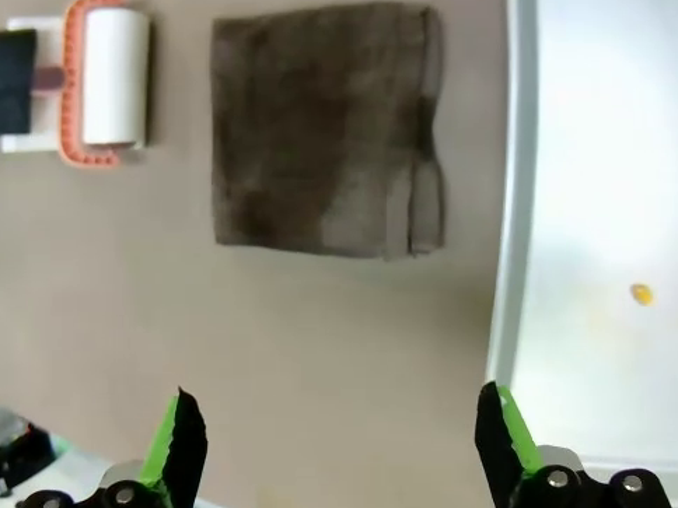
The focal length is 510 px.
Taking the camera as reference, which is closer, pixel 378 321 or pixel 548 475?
pixel 548 475

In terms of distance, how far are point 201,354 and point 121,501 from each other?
32.6 centimetres

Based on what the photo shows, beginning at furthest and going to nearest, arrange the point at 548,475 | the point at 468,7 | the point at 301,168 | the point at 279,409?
1. the point at 279,409
2. the point at 301,168
3. the point at 468,7
4. the point at 548,475

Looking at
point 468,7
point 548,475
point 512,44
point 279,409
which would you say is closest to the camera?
point 548,475

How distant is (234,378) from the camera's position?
40.0 cm

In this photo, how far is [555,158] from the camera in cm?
28.4

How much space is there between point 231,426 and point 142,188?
0.214 m

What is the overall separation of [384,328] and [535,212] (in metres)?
0.127

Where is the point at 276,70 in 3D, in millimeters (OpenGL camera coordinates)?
(-41, 124, -329)

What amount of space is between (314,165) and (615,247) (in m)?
0.198

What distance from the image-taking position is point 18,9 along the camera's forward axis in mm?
432

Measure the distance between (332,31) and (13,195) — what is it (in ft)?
1.286

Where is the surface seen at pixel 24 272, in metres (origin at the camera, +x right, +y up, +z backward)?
(-0.341, -0.021, -0.485)

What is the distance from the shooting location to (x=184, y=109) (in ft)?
1.228

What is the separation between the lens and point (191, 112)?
0.372 meters

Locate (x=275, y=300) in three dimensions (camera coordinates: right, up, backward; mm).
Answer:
(-47, -34, -373)

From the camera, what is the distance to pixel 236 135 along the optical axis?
0.349m

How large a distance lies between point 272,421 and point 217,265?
133mm

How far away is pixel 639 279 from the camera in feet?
0.908

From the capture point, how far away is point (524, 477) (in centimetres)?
9.4

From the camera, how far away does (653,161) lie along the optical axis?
263 millimetres

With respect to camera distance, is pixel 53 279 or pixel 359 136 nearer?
pixel 359 136

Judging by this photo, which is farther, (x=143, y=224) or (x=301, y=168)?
(x=143, y=224)
